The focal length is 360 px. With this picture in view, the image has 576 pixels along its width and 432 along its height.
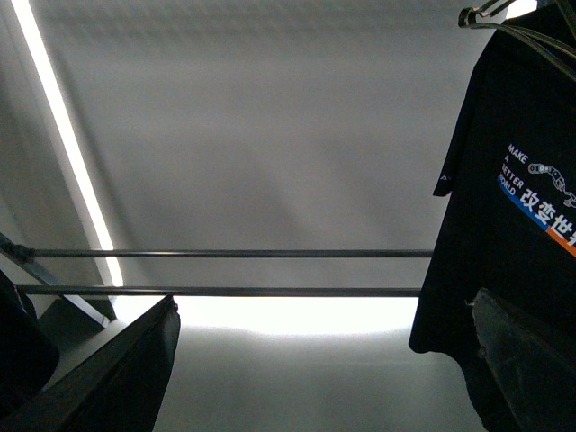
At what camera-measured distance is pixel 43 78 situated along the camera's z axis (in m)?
1.201

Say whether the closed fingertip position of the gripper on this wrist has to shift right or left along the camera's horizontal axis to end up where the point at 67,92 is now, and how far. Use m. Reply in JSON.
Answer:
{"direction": "left", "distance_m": 0.777}

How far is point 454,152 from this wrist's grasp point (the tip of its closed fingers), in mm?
678

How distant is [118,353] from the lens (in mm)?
75

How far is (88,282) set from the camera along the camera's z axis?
5.477ft

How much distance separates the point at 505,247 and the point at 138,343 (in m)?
0.680

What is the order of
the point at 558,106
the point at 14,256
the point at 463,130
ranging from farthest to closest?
the point at 14,256
the point at 463,130
the point at 558,106

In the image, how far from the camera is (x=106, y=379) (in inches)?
2.66

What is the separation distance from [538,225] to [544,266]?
62mm

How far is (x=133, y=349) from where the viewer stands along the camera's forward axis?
0.248 feet

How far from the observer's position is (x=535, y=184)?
0.529 m

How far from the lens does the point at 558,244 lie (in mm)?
491

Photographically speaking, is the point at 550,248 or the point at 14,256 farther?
the point at 14,256

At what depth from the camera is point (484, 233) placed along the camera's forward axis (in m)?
0.690

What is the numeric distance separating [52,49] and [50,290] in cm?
78.3

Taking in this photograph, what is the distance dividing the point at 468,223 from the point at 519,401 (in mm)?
697

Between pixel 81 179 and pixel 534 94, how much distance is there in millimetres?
1482

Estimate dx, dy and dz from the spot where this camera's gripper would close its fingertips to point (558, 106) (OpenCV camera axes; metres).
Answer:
(0.349, -0.173, 0.369)

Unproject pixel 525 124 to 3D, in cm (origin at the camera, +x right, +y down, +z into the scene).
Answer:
(35.9, -14.6, 53.8)

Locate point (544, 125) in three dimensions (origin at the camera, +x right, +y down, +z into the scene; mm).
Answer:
(361, -134, 501)

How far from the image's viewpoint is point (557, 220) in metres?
0.490

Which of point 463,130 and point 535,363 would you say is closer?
point 535,363

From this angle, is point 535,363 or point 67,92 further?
point 67,92

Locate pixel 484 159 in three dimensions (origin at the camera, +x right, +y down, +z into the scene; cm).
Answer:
(35.0, -10.9, 63.6)

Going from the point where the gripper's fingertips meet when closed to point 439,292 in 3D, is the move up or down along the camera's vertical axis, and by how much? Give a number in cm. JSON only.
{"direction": "down", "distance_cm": 14.3}

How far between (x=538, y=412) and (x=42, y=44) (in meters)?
1.502

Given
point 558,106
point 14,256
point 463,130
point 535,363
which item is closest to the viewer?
point 535,363
